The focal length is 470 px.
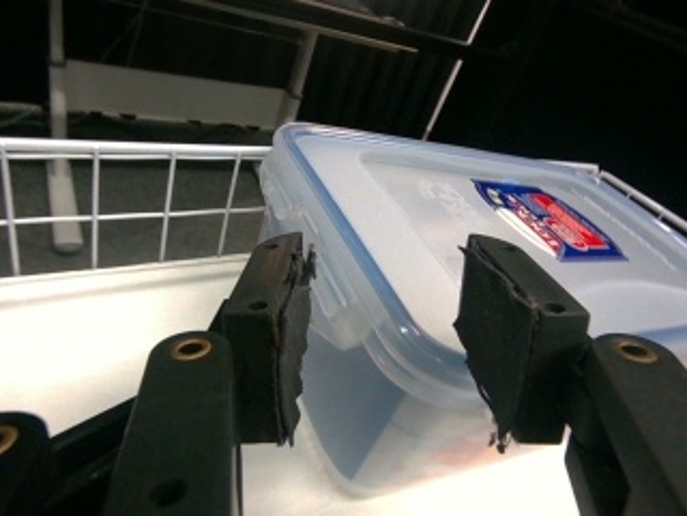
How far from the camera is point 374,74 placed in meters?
2.129

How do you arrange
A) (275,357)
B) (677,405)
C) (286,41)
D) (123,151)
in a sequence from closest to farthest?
(677,405) → (275,357) → (123,151) → (286,41)

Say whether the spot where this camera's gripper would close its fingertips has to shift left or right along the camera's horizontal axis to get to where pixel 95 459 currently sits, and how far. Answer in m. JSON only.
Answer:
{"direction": "left", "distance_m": 0.043}

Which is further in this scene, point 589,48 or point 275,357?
point 589,48

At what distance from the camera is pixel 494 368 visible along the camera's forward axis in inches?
3.37

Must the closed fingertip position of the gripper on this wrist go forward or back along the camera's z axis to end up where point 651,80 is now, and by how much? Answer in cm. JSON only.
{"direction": "forward", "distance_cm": 109.6}

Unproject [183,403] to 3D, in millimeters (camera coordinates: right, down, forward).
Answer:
(-21, 19, 61)

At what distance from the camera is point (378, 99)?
2.216m

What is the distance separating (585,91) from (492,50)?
29.1 cm

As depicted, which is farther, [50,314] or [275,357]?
[50,314]

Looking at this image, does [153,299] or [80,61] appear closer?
[153,299]

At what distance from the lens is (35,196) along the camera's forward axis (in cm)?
149.7

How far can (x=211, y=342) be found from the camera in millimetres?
74

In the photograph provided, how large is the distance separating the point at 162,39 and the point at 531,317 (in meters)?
1.852

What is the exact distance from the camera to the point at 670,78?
1175 mm

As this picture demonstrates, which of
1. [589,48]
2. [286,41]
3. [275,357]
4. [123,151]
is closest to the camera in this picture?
[275,357]

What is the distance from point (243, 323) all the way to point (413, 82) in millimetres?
2339

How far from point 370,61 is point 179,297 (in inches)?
82.62

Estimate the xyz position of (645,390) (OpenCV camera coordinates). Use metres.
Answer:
(0.038, 0.017, 0.058)

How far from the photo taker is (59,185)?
1497 mm

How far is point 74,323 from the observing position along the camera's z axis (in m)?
0.167

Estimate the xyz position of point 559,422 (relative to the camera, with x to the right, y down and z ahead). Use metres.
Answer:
(0.035, 0.027, 0.076)

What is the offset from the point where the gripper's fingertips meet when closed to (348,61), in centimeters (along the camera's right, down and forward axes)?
(1.4, -86.3, 192.9)

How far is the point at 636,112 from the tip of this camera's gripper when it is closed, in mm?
1433

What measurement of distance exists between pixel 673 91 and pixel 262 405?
1458 mm

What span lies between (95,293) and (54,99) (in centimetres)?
157.5

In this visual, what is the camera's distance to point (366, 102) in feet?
7.222
